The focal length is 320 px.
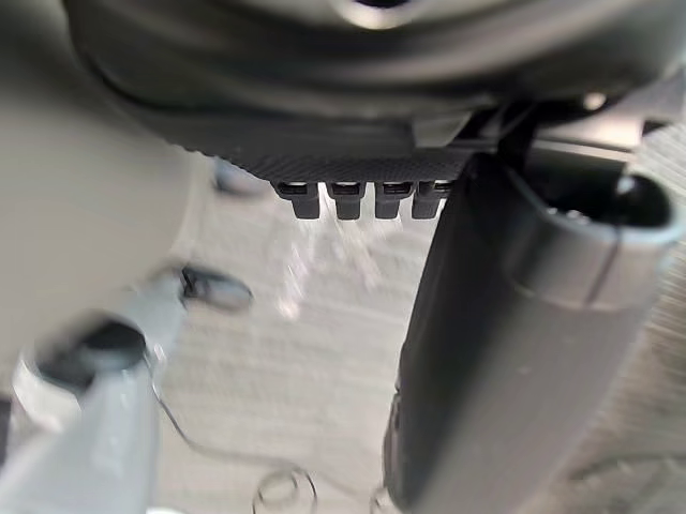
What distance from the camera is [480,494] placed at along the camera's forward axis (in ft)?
0.214

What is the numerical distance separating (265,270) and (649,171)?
96.0 cm

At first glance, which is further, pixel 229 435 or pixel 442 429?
pixel 229 435

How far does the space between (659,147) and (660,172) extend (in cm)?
6.8

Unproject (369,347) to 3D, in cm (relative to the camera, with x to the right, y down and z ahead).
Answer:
(2.7, 18.1, 76.8)

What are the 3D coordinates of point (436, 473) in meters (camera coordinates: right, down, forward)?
(0.016, 0.041, 0.065)

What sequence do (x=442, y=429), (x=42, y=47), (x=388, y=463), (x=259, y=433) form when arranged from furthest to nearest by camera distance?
1. (x=259, y=433)
2. (x=42, y=47)
3. (x=388, y=463)
4. (x=442, y=429)

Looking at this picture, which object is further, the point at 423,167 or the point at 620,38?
the point at 423,167

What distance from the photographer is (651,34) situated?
3.7 cm

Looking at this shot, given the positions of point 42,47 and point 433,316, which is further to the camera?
point 42,47

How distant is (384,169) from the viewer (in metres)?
0.077

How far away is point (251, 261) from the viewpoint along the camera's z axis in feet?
2.072

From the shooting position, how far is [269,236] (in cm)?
62.4

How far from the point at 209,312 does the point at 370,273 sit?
0.342 metres

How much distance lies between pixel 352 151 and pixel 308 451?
92.3 cm

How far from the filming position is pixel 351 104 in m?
0.048

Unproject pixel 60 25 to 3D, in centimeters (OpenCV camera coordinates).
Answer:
(-13.6, -11.3, 14.0)

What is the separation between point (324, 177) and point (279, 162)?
0.014m

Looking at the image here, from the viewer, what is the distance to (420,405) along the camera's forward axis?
6.5 cm

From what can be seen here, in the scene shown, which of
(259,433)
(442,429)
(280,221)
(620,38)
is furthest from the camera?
(259,433)

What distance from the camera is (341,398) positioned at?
0.801m

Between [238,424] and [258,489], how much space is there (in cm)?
23.0

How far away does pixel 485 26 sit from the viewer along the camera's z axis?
0.127 feet
